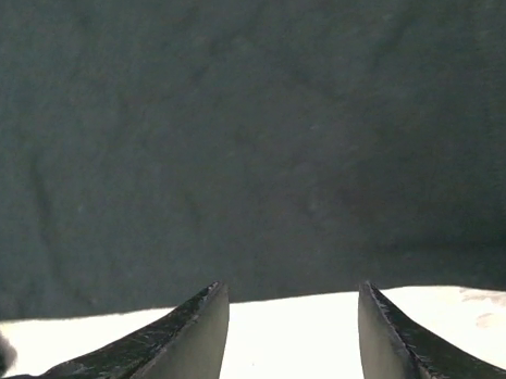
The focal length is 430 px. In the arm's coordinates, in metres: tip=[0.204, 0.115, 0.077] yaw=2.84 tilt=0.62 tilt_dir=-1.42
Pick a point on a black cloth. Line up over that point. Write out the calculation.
Black cloth: pixel (161, 139)
Spot straight below the gripper: (339, 234)
Error right in the image ≈ -0.096 m
Error up in the image ≈ 0.045 m
Image right, in the arm's axes = (cos(yaw), sin(yaw)) = (cos(2.84), sin(2.84)) = (-0.955, 0.297)
Image up, in the arm's axes = (-sin(yaw), cos(yaw)) = (-0.297, -0.955)
Move = error right · image right + error up · image up = -0.096 · (-0.955, 0.297) + 0.045 · (-0.297, -0.955) = (0.078, -0.071) m
Target = tip + move = (0.204, 0.115) + (0.078, -0.071) = (0.282, 0.044) m
Length of the move = √(0.078² + (-0.071)²) = 0.105 m
Lined up before moving (within 0.02 m)? 0.105 ≥ 0.02, so no
